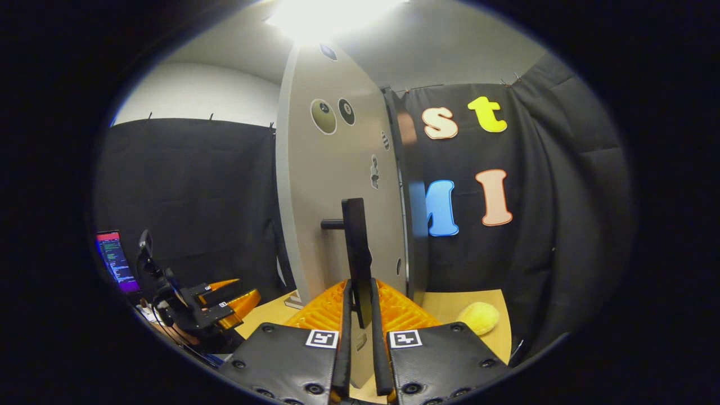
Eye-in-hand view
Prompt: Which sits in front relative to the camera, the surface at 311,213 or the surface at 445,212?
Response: the surface at 311,213

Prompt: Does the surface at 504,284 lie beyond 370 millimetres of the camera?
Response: yep

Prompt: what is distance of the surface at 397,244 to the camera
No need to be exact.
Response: 376 millimetres

